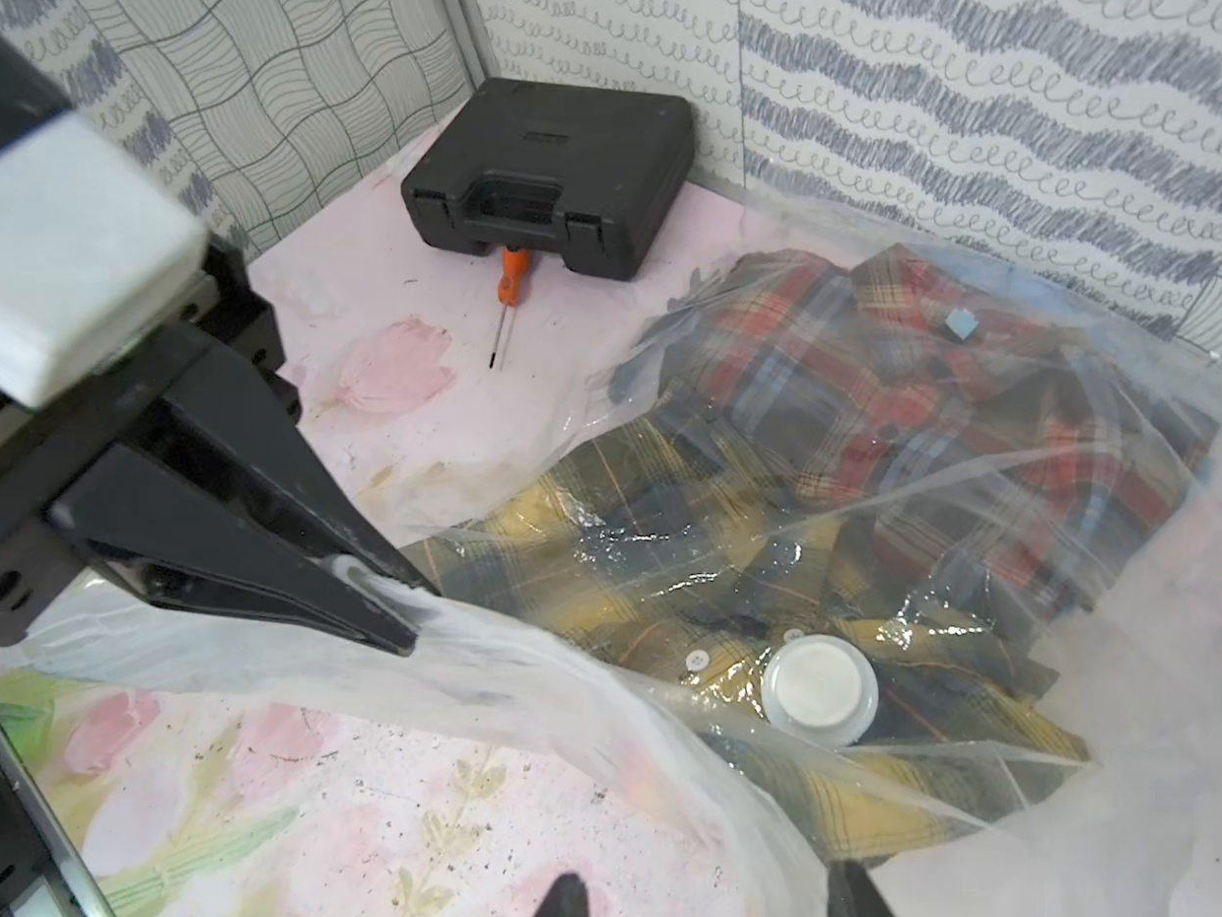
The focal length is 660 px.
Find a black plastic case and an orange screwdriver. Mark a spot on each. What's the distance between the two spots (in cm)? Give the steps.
Black plastic case: pixel (553, 169), depth: about 59.8 cm
Orange screwdriver: pixel (513, 255), depth: about 61.6 cm
Offset across the image: about 7.7 cm
Depth offset = 61.6 - 59.8 = 1.8 cm
Distance = sqrt(offset across the image^2 + depth offset^2) = sqrt(7.7^2 + 1.8^2) = 7.9 cm
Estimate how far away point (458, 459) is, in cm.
54.1
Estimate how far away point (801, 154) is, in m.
0.615
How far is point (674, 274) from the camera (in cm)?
61.6
